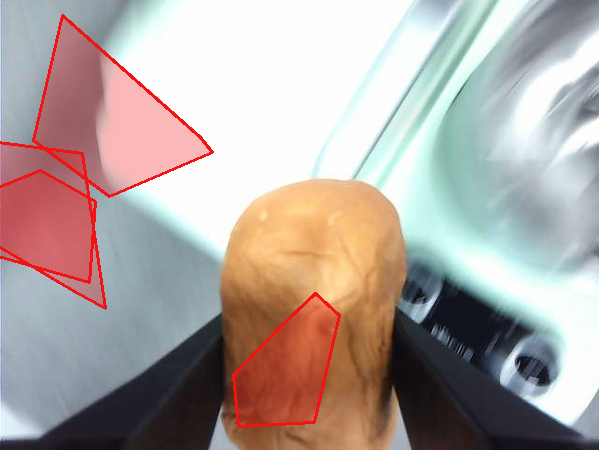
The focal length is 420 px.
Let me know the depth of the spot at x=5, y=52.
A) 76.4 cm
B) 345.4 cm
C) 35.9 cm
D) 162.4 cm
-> C
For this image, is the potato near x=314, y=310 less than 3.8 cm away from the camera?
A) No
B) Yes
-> A
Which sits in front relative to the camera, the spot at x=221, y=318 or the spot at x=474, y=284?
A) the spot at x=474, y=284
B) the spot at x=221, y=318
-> B
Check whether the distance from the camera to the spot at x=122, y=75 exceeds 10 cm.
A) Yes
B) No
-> A
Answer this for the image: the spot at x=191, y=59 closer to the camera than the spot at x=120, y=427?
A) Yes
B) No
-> B
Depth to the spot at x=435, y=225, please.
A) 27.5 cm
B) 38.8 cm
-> A
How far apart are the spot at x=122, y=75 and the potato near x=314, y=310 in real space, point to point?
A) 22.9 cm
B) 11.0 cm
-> A
